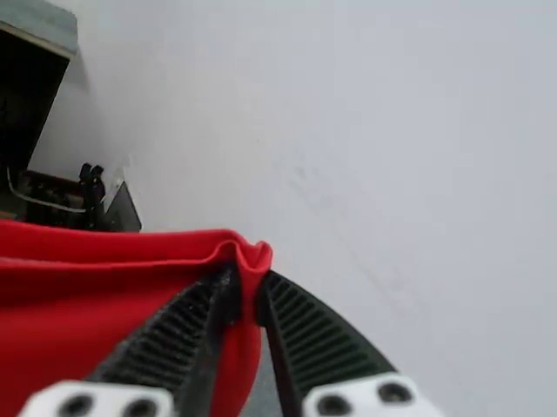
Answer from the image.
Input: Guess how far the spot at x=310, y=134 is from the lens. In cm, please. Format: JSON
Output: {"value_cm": 63.8}
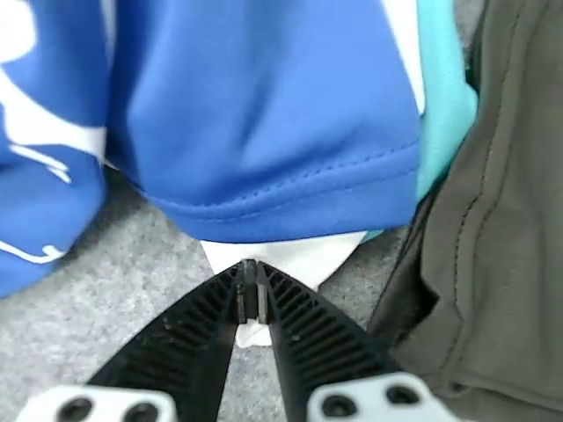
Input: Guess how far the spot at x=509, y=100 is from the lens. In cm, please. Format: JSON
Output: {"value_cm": 11.2}
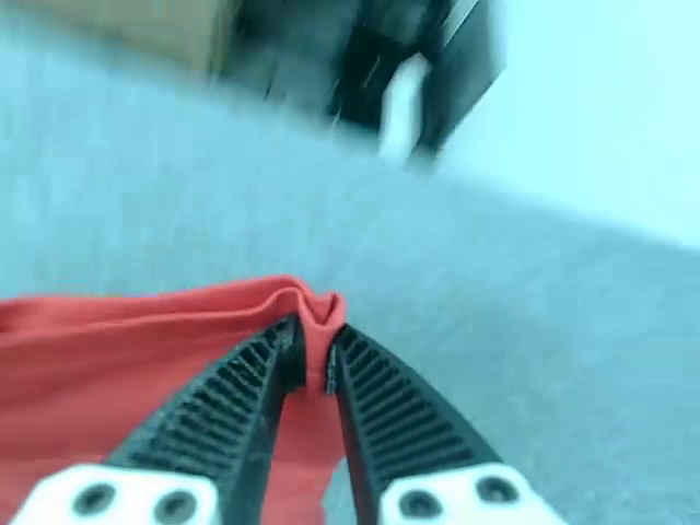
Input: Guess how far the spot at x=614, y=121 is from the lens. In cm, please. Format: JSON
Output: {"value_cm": 65.1}
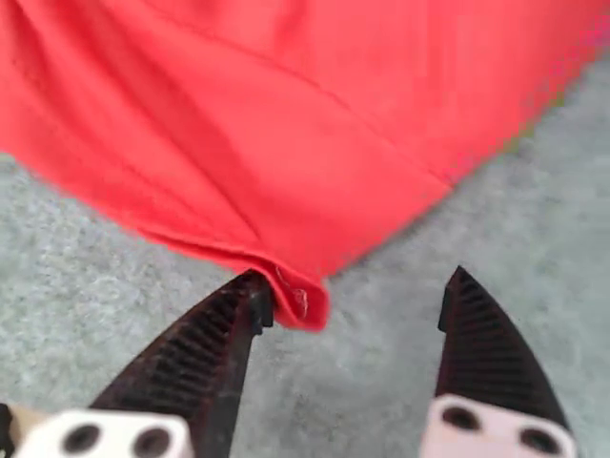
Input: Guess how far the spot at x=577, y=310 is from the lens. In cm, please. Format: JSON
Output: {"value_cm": 17.3}
